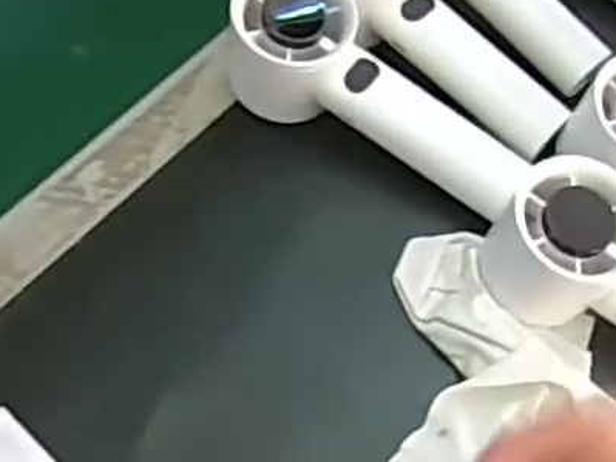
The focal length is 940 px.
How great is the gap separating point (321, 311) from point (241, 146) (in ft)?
0.32

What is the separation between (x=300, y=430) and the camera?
15.28 inches

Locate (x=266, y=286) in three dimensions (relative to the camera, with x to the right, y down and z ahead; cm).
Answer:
(-1.8, 2.5, 42.8)

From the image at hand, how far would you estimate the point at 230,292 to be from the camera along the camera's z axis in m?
0.43

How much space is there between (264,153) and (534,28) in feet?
0.51

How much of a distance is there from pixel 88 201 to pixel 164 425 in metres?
0.12

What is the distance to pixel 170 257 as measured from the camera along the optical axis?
0.43 meters

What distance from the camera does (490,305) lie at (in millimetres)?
401

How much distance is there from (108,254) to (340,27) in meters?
0.15

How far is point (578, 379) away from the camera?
0.39m

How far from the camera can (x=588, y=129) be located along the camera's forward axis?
0.42m

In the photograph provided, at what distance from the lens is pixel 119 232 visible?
0.44 metres

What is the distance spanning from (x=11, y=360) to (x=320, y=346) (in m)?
0.13

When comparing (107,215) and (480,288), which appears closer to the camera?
(480,288)

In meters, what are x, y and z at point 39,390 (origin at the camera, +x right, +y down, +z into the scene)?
(-0.110, 0.066, 0.398)

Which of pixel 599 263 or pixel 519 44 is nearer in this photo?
pixel 599 263

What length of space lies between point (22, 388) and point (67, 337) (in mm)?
27

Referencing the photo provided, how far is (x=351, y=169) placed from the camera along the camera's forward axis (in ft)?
1.49

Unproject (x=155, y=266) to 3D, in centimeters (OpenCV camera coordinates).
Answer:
(-6.8, 1.6, 43.2)

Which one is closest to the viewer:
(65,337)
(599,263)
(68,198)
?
(599,263)

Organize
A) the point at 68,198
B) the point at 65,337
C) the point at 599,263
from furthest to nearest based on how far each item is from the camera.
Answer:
the point at 68,198 → the point at 65,337 → the point at 599,263

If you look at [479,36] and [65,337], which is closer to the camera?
[65,337]

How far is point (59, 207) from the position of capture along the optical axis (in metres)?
0.45
